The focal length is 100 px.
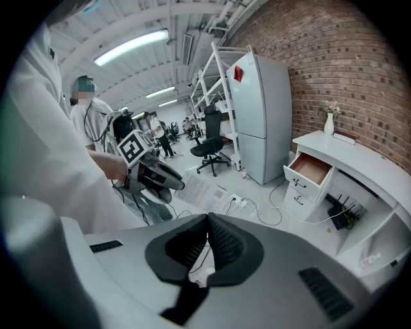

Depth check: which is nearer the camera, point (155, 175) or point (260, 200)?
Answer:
Point (155, 175) is closest.
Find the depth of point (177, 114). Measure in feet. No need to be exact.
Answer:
Somewhere near 17 ft.
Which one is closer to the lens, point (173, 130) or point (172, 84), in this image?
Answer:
Point (172, 84) is nearer the lens.
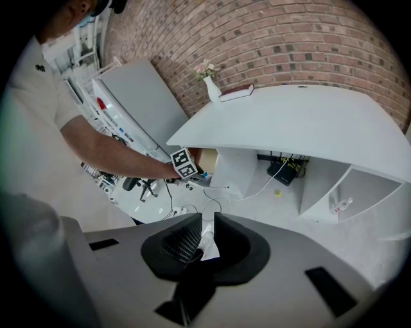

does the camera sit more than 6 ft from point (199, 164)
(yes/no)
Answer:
no
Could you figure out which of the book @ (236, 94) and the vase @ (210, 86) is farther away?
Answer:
That's the vase.
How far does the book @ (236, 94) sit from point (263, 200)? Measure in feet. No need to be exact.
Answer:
My estimate is 3 ft.
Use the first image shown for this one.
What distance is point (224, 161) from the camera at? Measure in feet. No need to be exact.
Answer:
The depth is 7 ft.
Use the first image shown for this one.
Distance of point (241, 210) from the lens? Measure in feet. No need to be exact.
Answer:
Depth: 4 ft.
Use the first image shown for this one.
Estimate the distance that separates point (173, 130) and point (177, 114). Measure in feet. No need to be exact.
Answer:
About 3 ft apart.
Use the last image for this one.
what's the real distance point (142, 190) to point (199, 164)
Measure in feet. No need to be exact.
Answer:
I'd say 7 ft.
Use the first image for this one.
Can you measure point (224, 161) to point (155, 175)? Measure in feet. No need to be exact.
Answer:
Looks like 6 ft.
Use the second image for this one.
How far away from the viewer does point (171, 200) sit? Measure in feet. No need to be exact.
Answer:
5 ft, roughly.
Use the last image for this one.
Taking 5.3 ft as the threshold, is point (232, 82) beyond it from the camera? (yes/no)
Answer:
no
